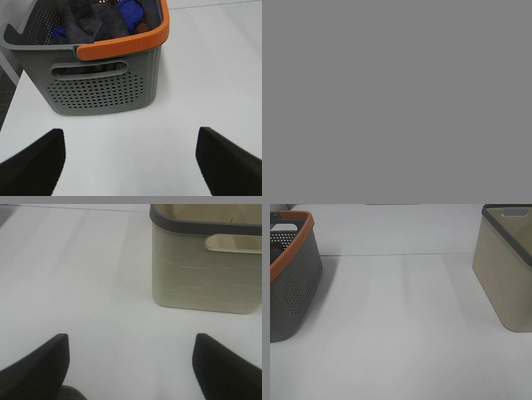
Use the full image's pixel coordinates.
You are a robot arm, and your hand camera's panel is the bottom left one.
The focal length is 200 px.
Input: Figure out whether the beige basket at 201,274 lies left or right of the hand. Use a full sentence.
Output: With respect to the fingers, the beige basket at 201,274 is located on the right.
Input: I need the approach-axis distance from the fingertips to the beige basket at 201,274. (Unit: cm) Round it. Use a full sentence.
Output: For the fingertips to be even with the beige basket at 201,274, the arm must advance 23 cm.
